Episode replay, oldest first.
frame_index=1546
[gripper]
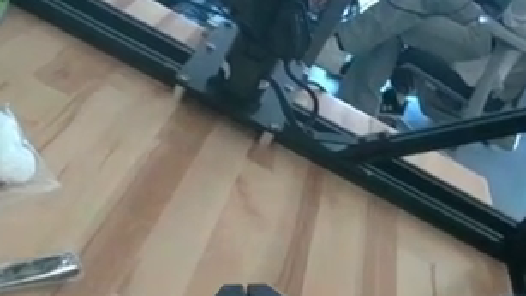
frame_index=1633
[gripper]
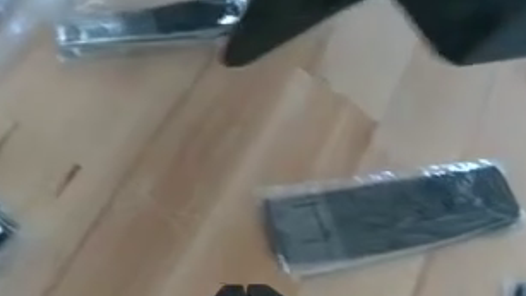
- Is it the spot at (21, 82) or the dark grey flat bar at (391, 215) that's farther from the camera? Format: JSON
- {"value": "dark grey flat bar at (391, 215)"}
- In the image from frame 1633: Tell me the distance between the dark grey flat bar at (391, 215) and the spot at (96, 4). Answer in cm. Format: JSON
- {"value_cm": 15}
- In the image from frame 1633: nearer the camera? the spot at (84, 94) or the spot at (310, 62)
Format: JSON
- {"value": "spot at (84, 94)"}
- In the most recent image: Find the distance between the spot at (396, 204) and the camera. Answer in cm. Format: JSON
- {"value_cm": 24}
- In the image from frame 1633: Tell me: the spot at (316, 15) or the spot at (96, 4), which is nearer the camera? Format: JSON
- {"value": "spot at (316, 15)"}
